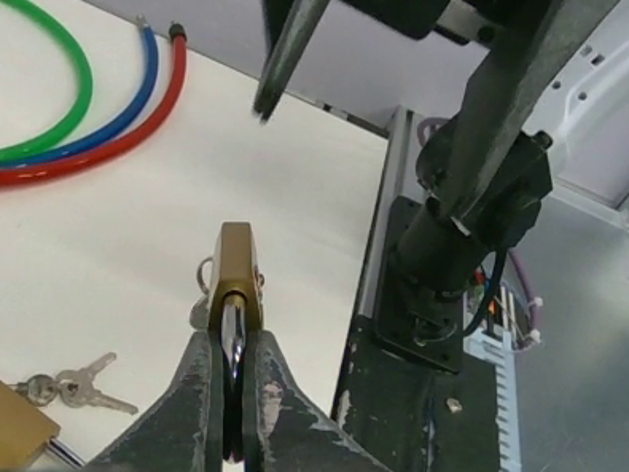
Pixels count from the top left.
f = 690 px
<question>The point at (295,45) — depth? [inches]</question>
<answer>It's roughly 6.9 inches from the lens.</answer>
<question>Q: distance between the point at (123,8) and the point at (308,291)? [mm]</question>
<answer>Around 476 millimeters, point to point.</answer>
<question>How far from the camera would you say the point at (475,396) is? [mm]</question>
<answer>Depth: 497 millimeters.</answer>
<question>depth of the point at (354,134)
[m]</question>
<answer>Roughly 0.729 meters from the viewpoint.</answer>
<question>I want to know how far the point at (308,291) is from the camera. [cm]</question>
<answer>Roughly 51.4 centimeters.</answer>
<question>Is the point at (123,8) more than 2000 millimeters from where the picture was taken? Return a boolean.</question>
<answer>False</answer>
